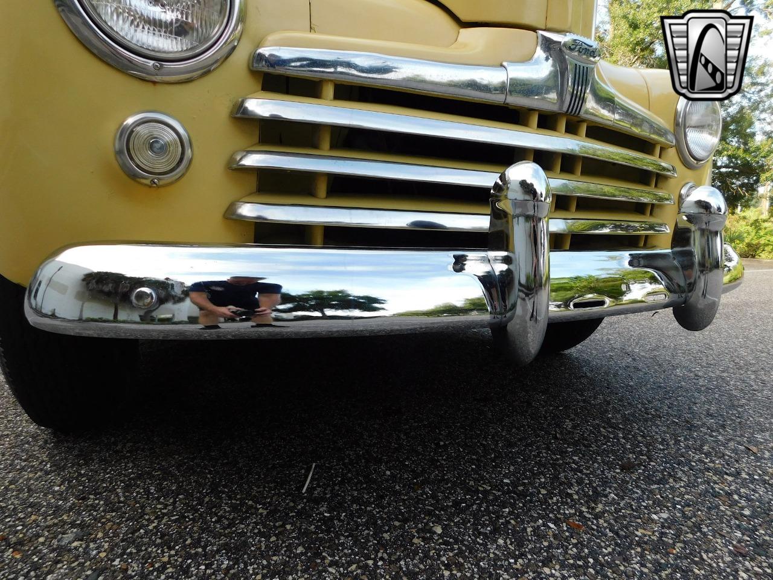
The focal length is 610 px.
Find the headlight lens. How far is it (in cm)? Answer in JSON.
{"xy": [697, 130], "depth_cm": 157.7}
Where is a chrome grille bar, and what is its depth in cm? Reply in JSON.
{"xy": [444, 132], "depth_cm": 116.3}
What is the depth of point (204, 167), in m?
1.05
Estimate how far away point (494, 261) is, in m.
1.07
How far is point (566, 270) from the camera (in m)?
1.18
